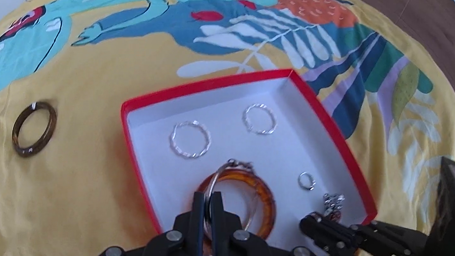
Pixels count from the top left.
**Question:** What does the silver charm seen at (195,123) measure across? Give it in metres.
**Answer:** 0.040 m

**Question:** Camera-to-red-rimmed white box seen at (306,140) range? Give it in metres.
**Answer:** 0.211 m

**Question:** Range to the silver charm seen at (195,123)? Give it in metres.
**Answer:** 0.198 m

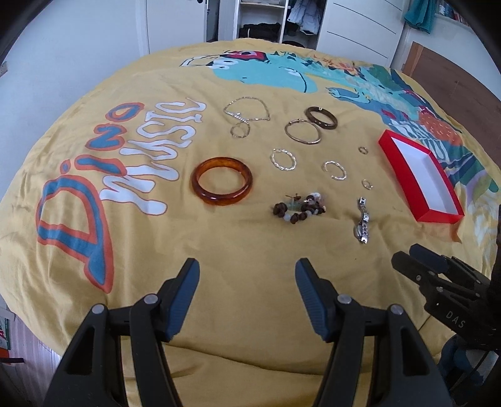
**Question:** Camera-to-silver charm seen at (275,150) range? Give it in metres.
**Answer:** 0.280 m

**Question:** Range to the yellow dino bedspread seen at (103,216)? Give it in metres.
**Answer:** 0.182 m

